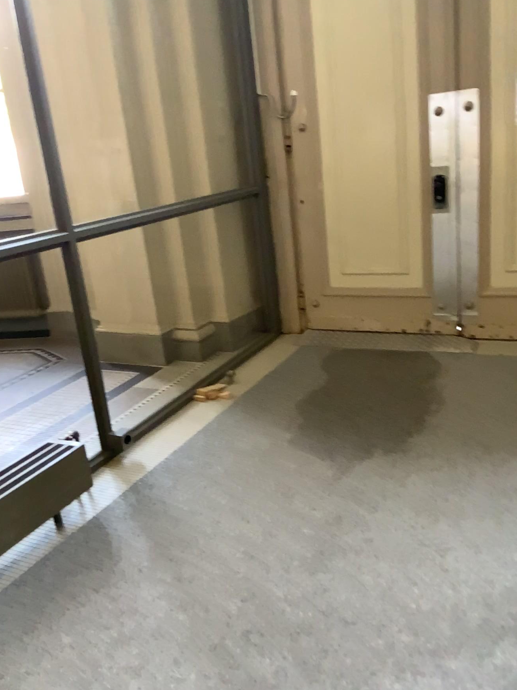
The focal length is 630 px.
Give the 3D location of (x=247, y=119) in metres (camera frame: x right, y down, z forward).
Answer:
(-0.08, -1.63, 4.54)

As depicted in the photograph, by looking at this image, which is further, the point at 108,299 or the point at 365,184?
the point at 108,299

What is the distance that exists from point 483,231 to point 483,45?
1.11m

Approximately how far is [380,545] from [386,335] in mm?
2423

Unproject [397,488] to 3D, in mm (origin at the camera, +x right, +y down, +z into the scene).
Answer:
(588, 606, 2644)

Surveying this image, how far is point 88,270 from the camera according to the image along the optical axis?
463cm

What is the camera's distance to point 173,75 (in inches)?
162

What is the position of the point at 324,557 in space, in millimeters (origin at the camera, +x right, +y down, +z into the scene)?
(238, 766, 2276)

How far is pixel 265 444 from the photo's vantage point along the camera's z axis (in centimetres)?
317

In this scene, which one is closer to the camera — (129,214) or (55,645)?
(55,645)

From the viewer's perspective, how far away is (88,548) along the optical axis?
248cm

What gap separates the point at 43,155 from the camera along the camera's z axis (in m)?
2.76

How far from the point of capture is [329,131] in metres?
4.29

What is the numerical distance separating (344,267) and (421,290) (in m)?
0.58

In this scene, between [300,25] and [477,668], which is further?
[300,25]

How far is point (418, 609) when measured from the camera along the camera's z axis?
1975mm

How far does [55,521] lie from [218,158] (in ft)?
9.33

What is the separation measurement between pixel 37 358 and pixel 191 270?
1449mm

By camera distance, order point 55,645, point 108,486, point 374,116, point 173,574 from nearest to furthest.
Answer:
point 55,645
point 173,574
point 108,486
point 374,116

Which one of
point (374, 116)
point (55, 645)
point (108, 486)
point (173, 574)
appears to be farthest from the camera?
point (374, 116)

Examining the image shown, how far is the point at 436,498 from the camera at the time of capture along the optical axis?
255 centimetres

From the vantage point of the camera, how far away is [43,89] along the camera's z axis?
2.71 metres

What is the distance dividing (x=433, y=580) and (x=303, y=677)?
58 centimetres
